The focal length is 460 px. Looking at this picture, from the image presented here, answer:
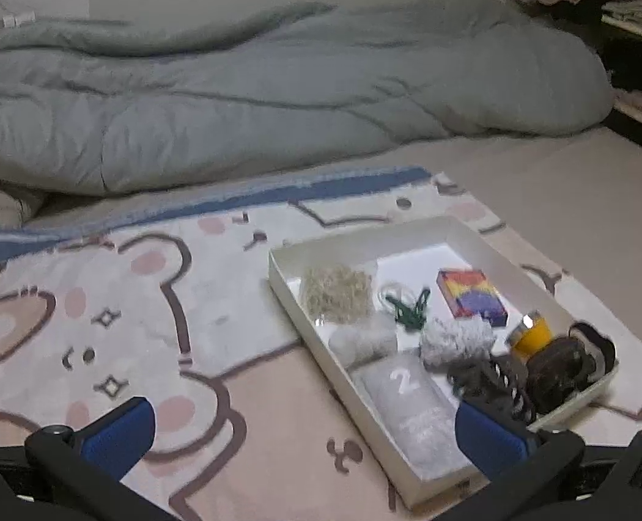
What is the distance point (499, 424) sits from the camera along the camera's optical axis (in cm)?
10.9

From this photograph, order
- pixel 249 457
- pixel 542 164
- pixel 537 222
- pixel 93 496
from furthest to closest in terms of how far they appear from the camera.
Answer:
1. pixel 542 164
2. pixel 537 222
3. pixel 249 457
4. pixel 93 496

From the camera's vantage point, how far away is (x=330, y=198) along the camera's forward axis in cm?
71.5

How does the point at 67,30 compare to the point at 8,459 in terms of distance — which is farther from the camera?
the point at 67,30

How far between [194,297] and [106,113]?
43.9 centimetres

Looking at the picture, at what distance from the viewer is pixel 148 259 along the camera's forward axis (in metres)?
0.554

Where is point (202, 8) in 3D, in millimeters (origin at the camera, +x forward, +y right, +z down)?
(1097, -318, -704)

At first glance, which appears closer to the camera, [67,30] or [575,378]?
[575,378]

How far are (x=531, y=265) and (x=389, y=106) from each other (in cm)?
47.9

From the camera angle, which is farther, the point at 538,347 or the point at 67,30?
the point at 67,30

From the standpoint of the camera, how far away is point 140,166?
28.45 inches

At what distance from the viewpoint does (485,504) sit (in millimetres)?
66

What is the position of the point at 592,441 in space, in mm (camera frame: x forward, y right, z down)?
(371, 274, 174)

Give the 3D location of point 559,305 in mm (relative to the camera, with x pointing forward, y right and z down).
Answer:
(473, 275, 48)

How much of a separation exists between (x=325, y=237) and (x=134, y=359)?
264 mm

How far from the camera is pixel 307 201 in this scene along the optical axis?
692 millimetres

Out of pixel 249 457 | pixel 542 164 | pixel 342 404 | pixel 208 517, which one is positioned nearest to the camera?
pixel 208 517

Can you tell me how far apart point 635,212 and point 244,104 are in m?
0.827

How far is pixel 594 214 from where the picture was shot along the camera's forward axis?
775 millimetres

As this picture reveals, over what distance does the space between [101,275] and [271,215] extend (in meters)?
0.249

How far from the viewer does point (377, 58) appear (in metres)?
0.940

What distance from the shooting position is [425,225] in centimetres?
61.4

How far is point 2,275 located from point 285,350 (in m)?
0.410
